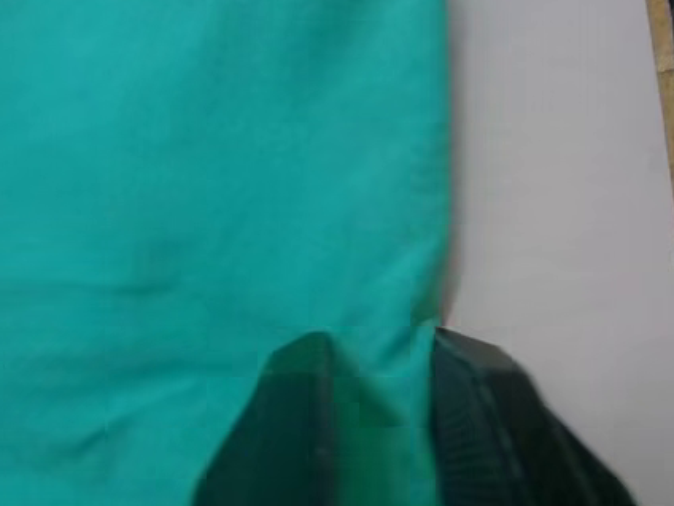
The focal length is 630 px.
Relative to the camera, the surface at x=16, y=185 sits at a depth of 103 millimetres.
Taking depth into account, the surface at x=65, y=290 and the surface at x=16, y=185 are 20 millimetres apart.
Looking through the camera, the surface at x=395, y=287 is about 96 millimetres away.
The surface at x=65, y=290 lies at roughly 100 millimetres from the camera.
